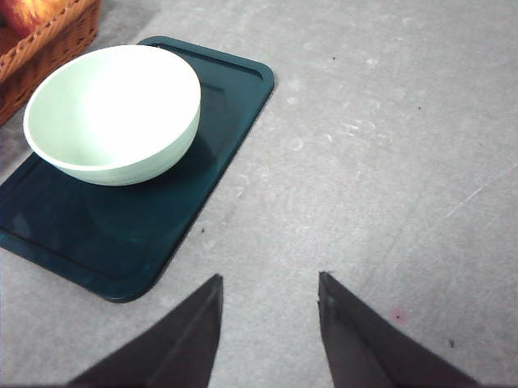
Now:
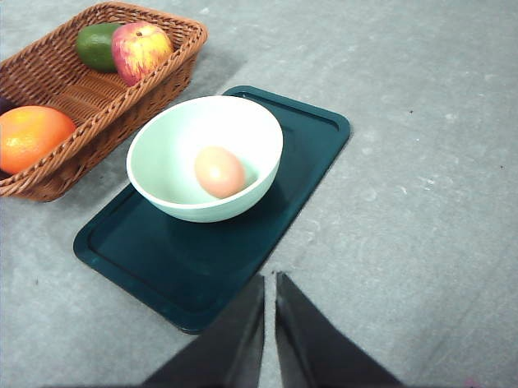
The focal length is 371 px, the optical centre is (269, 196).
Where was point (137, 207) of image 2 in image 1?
[46, 176]
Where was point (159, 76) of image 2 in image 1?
[56, 26]
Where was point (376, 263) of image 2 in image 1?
[306, 211]
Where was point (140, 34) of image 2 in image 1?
out of view
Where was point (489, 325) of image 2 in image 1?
[411, 257]
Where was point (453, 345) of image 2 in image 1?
[379, 280]
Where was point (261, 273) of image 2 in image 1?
[190, 233]
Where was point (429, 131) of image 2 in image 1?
[352, 78]
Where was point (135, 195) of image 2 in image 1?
[41, 162]
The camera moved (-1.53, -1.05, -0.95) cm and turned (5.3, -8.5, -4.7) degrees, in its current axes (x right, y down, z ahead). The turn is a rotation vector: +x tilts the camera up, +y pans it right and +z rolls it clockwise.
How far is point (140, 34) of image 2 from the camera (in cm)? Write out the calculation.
Same point in image 1: out of view, so can't triangulate
Estimated depth ≈ 40.9 cm
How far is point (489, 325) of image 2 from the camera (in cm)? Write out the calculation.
Same point in image 1: (411, 257)
Lens distortion: small
With the camera's turn undone = (411, 257) rotated by (-5.3, 8.5, 4.7) degrees = (475, 314)
Parallax in x = 475 - 489 = -14 px
Pixels from centre = 475 - 269 = 206 px
Depth = (focal length · move right - pixels from centre · move ahead) / parallax = (371 · (-1.53) - 206 · (-0.95)) / (-14) = (-567.63 - (-195.7)) / (-14) = -371.93 / (-14) = 26.6 cm
